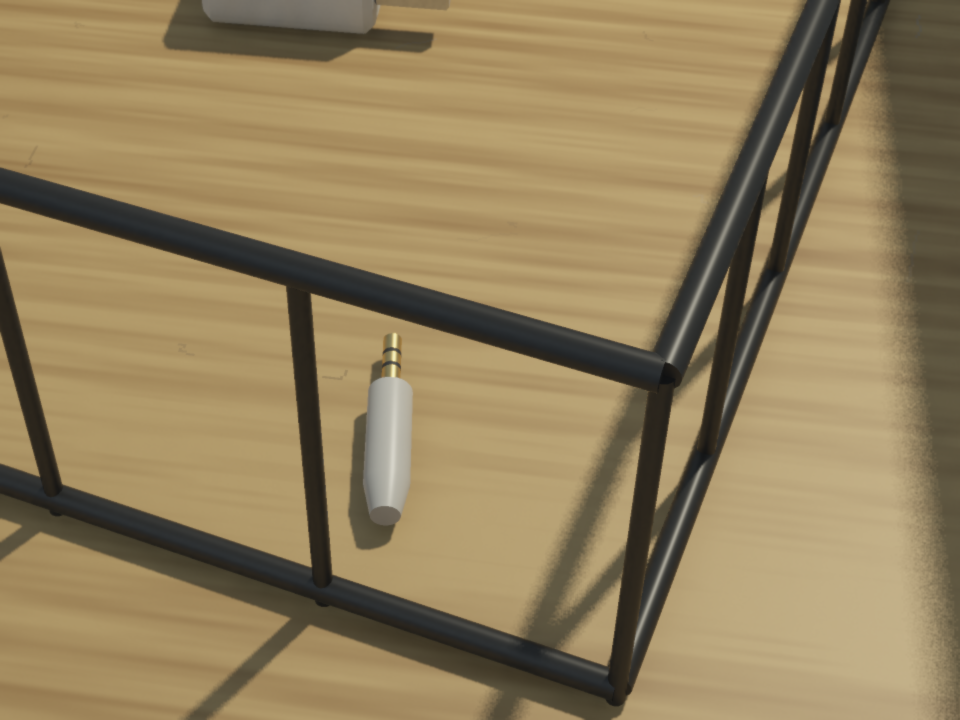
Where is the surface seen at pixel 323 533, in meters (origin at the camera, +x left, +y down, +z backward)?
(0.024, 0.027, -0.249)

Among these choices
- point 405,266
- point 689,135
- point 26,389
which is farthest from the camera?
point 689,135

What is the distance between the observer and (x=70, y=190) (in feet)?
0.71

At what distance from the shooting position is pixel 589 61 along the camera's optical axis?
371mm

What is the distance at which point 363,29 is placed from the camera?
0.37 meters

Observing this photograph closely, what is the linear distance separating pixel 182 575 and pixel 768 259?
0.429 ft

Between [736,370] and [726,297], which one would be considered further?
[736,370]

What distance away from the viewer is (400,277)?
318 mm

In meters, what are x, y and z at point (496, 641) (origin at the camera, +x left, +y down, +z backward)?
(-0.003, 0.044, -0.252)

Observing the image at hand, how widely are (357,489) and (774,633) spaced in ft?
0.25

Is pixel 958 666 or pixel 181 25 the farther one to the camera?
pixel 181 25

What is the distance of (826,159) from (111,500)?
0.17 metres

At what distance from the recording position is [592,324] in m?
0.31

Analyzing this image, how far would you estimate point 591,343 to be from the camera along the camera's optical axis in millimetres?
199

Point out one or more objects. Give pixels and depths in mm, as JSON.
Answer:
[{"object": "plug", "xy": [388, 438], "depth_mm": 278}]

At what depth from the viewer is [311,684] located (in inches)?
9.93

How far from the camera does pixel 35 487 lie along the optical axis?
0.27 m

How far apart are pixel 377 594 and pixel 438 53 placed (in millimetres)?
158
